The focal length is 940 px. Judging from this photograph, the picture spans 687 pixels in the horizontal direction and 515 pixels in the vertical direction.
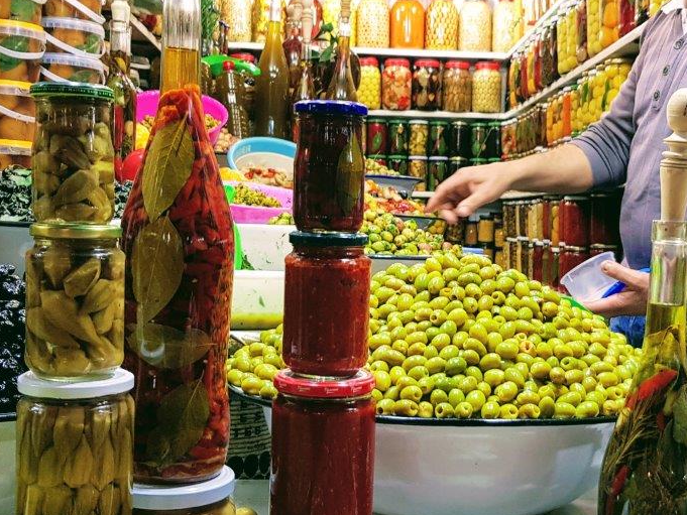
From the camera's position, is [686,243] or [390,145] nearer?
[686,243]

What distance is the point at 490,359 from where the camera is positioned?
0.98 metres

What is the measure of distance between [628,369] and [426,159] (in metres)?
6.17

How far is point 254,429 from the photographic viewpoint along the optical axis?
112 centimetres

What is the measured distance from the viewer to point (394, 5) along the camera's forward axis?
7.10 m

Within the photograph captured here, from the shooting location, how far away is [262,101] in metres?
3.77

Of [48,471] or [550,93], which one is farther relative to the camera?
[550,93]

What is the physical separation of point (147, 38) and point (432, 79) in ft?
11.7

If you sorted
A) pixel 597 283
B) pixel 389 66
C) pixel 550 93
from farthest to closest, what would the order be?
pixel 389 66
pixel 550 93
pixel 597 283

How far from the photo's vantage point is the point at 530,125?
5.69 m

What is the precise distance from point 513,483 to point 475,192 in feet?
2.56

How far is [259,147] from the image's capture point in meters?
2.95

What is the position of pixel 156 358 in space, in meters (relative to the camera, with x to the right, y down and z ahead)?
(-0.15, 0.08, 0.78)

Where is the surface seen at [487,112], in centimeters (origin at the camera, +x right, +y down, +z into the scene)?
(111, -111, 713)

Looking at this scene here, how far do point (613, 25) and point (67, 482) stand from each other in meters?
3.53

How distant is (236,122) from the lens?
3674 millimetres

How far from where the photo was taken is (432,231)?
3.49 metres

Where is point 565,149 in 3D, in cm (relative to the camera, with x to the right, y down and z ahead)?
(67, -33, 278)

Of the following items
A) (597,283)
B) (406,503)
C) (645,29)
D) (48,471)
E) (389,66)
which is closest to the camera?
(48,471)

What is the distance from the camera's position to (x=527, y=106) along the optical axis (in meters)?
5.92

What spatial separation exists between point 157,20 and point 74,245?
11.1 feet

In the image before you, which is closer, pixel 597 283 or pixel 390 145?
pixel 597 283

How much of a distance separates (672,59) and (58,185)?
89.5 inches
